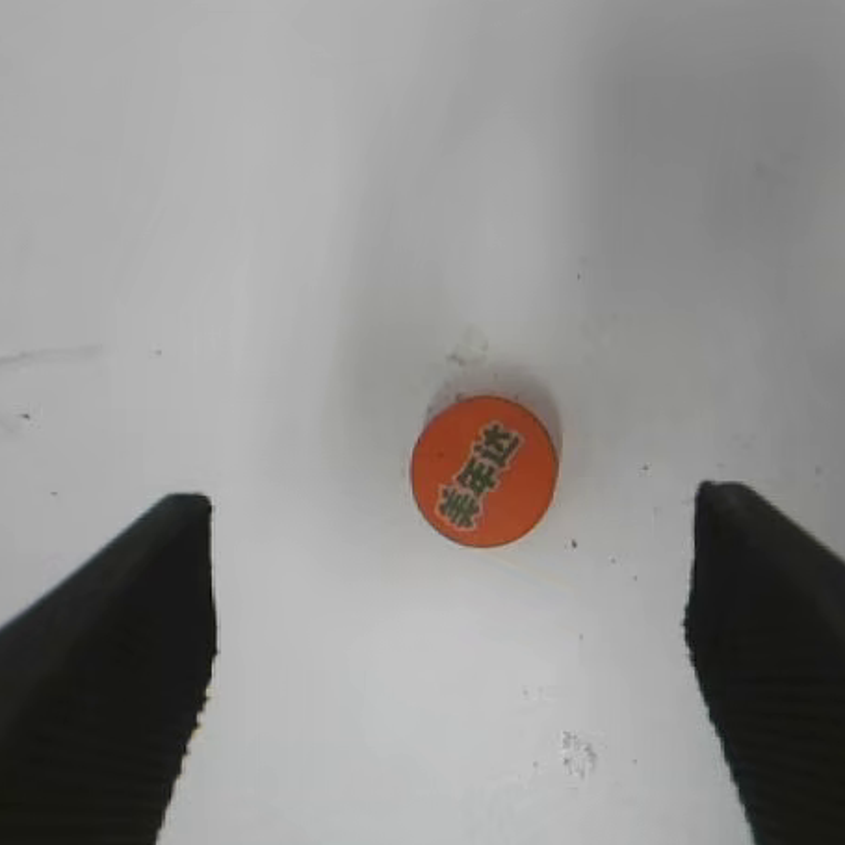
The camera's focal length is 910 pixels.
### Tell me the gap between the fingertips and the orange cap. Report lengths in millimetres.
44

